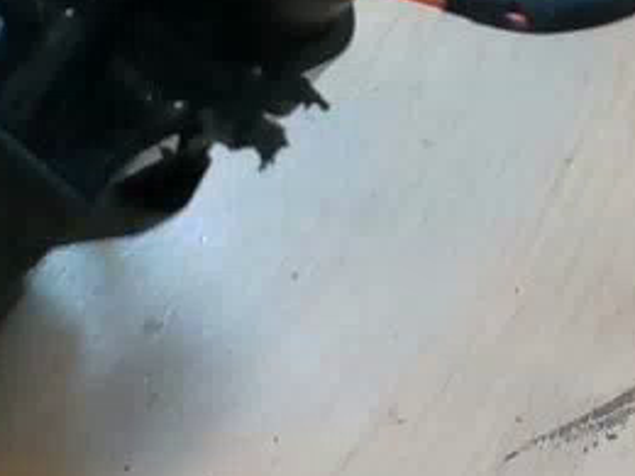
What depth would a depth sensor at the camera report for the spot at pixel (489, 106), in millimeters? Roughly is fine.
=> 480 mm
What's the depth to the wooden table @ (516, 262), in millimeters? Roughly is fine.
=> 418 mm
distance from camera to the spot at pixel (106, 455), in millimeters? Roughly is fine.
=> 361 mm
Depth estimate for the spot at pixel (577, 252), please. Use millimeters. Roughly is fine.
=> 421 mm
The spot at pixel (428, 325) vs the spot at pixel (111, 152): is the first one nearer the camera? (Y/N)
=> N
